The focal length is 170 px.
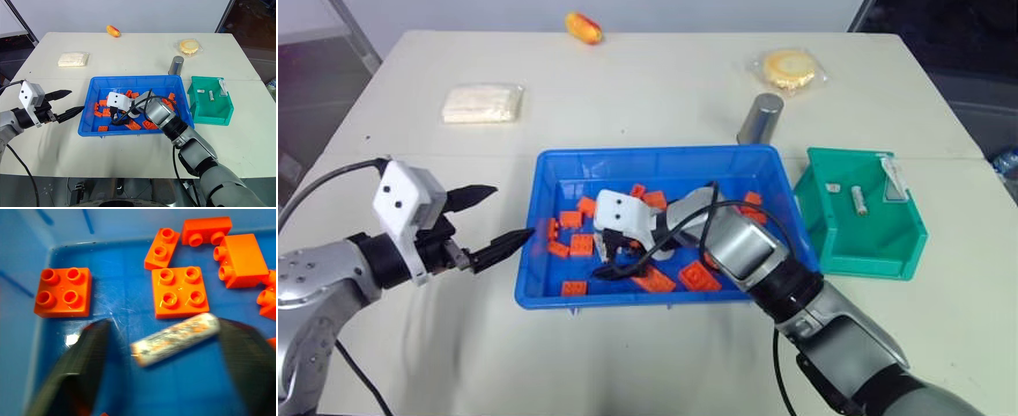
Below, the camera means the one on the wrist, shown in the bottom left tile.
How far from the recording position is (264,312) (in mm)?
107

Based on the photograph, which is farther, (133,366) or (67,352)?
(133,366)

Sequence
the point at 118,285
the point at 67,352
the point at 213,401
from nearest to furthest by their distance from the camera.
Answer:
the point at 67,352, the point at 213,401, the point at 118,285

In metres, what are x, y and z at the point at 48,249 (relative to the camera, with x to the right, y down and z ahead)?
(-0.067, -0.049, 0.129)

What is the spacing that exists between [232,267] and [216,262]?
0.019 metres

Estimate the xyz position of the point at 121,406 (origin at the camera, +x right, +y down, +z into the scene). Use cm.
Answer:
(-0.8, 5.1, 9.1)

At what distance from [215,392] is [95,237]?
0.132 m

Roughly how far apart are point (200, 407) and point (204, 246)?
112mm

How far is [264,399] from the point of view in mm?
62

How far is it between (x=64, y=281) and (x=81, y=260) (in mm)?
28

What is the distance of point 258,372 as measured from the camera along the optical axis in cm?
6.4

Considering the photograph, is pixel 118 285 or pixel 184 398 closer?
pixel 184 398

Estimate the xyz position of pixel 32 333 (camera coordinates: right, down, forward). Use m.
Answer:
(-0.063, 0.013, 0.103)

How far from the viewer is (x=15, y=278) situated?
9.4cm

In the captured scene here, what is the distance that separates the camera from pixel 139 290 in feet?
0.389

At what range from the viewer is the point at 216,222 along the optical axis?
0.394ft

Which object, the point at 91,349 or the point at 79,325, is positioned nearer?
the point at 91,349

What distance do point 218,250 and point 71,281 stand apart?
0.101 m

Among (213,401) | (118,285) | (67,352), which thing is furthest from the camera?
(118,285)

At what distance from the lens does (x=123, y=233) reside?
0.129 metres

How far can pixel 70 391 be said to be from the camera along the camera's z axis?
0.061m

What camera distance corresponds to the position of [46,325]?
0.109 m

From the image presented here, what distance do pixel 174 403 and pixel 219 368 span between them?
0.110 ft
